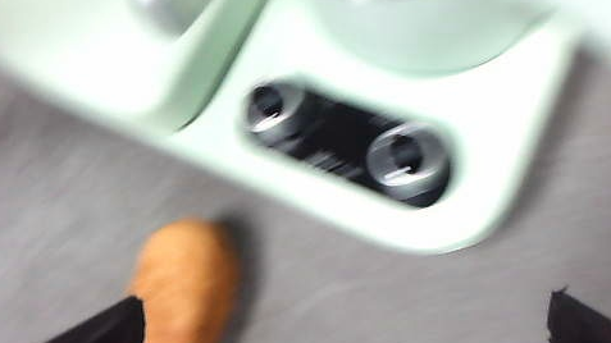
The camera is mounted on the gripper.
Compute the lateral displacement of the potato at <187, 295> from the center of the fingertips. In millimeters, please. 90 to the left
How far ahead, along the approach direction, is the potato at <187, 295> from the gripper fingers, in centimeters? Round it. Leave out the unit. 18
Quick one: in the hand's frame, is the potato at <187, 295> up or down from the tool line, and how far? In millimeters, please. 111 down
